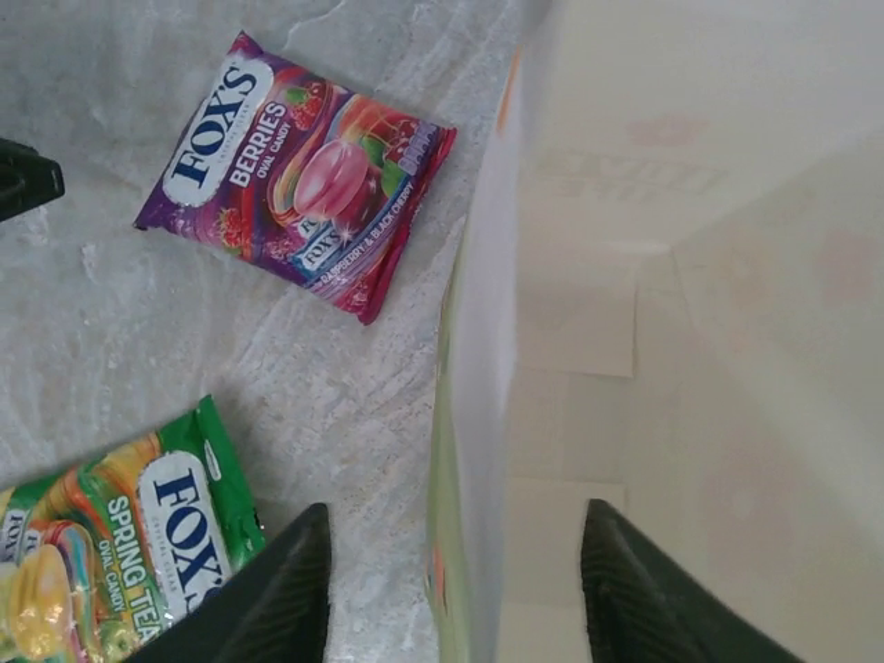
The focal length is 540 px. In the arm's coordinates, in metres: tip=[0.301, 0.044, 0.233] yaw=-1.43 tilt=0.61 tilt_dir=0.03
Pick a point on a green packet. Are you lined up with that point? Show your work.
Green packet: at (125, 553)
Spot straight below the gripper: (428, 450)
Gap right in the image ≈ -0.153 m
Gap up in the image ≈ -0.048 m
Image right, in the arm's axes = (cos(yaw), sin(yaw)) = (cos(-1.43), sin(-1.43)) = (0.140, -0.990)
Image up, in the arm's axes = (-sin(yaw), cos(yaw)) = (0.990, 0.140)
Move = gap right × image right + gap up × image up = -0.153 × (0.140, -0.990) + (-0.048) × (0.990, 0.140) = (-0.069, 0.145) m
New position = tip + move = (0.301, 0.044) + (-0.069, 0.145) = (0.232, 0.189) m
Distance to move = √((-0.069)² + 0.145²) = 0.161 m
Lined up (within 0.02 m)? 0.161 ≥ 0.02, so no
